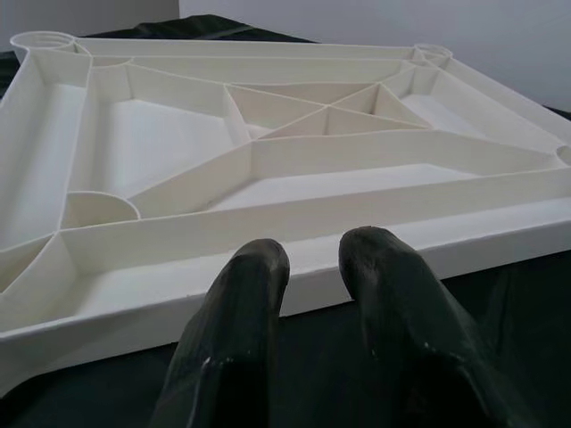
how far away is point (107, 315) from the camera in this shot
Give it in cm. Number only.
11.5

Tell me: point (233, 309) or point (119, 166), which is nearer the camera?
point (233, 309)

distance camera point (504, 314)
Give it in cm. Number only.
17.1

